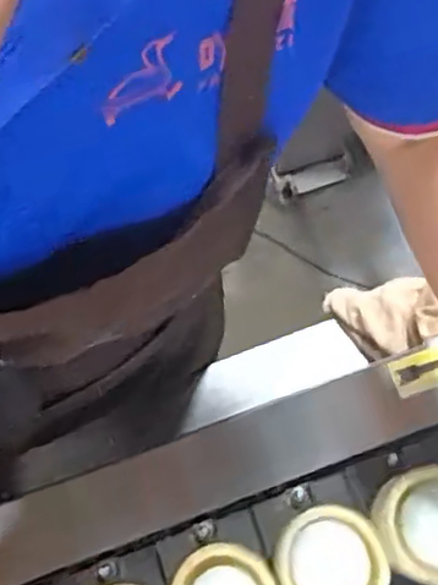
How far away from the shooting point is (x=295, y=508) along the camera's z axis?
483mm

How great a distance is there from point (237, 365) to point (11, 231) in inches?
21.88

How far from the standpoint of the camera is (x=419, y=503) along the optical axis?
428 mm

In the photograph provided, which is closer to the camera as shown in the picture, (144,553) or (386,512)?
(386,512)

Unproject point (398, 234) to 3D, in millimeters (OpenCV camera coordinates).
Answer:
(364, -121, 1527)

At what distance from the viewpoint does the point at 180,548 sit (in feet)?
1.56

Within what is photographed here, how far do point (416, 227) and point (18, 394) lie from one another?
9.35 inches

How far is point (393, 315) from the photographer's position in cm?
76.7

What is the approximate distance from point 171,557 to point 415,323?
39.4 cm

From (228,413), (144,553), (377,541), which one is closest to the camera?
(377,541)

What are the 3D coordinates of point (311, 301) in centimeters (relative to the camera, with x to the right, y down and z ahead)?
(18.1, 1.5, 148.2)

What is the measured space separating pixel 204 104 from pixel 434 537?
279 mm

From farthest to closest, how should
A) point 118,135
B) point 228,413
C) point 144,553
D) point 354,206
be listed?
1. point 354,206
2. point 228,413
3. point 144,553
4. point 118,135

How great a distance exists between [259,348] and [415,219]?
421mm

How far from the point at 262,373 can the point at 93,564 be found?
349mm

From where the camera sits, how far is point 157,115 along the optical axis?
0.846ft

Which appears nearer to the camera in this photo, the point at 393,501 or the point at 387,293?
the point at 393,501

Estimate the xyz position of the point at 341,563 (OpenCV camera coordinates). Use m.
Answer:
(0.066, 0.145, 0.420)

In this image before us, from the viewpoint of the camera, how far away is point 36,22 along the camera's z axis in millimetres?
185

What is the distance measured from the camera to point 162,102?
25.5cm

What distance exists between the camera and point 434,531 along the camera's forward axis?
1.378 feet

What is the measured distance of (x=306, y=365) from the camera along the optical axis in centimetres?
78.8

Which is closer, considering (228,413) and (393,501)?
(393,501)
